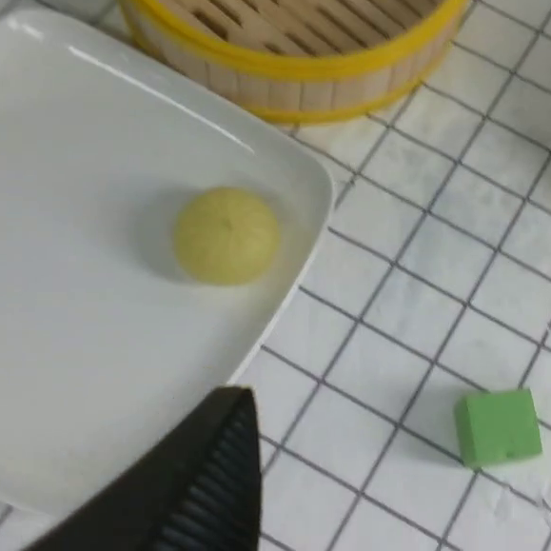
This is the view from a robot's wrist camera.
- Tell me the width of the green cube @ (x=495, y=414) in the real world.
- Just about 41 millimetres.
